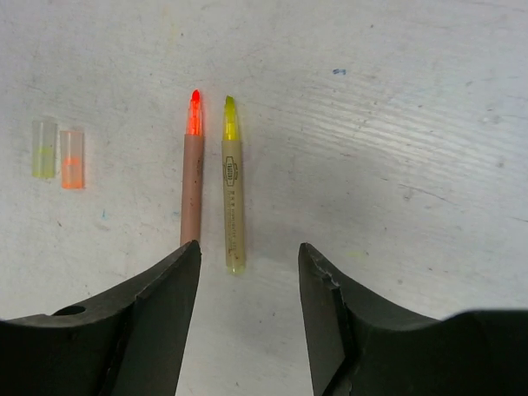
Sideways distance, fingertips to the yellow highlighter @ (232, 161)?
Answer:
0.5 in left or so.
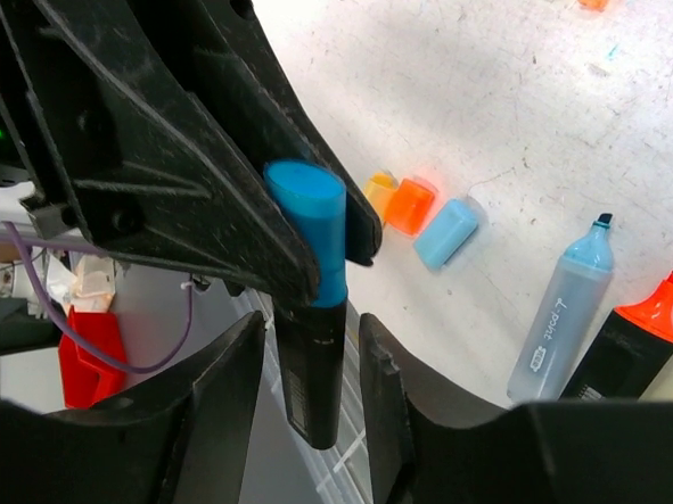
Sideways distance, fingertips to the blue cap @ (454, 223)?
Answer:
3.1 in right or so.
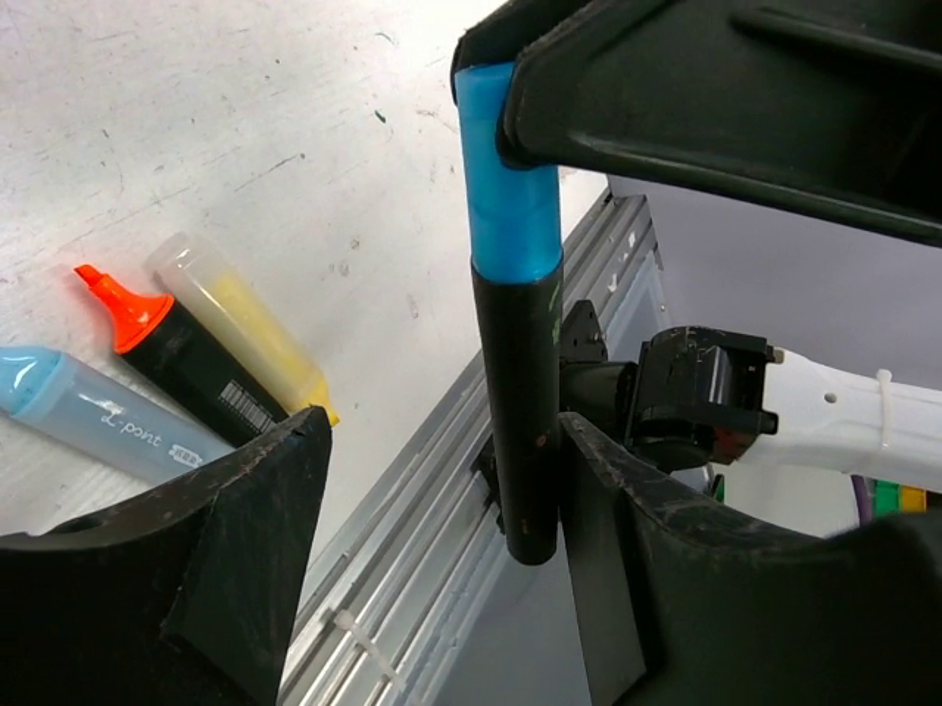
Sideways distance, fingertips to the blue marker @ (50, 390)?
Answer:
4.6 in left or so.
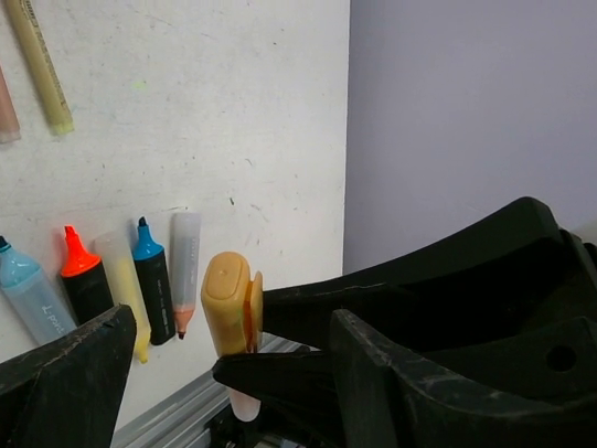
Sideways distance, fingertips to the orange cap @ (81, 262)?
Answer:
3.7 in left or so.
